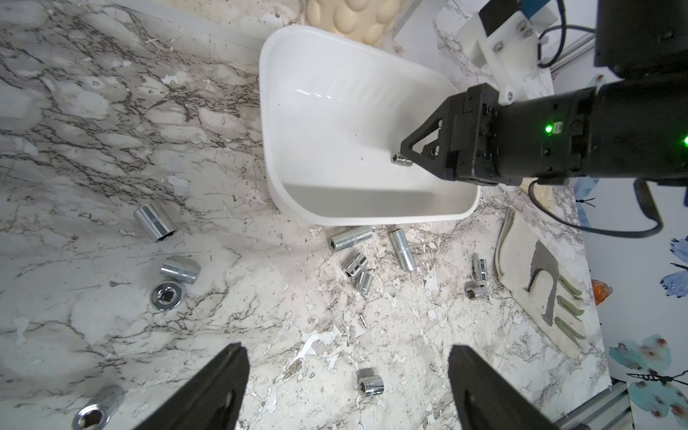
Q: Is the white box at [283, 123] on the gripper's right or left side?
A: left
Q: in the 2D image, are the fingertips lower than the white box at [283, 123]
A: yes
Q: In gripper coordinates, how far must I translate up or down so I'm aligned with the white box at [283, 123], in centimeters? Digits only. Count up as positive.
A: 5.8
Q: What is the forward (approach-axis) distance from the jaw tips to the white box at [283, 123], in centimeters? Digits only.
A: 20.5
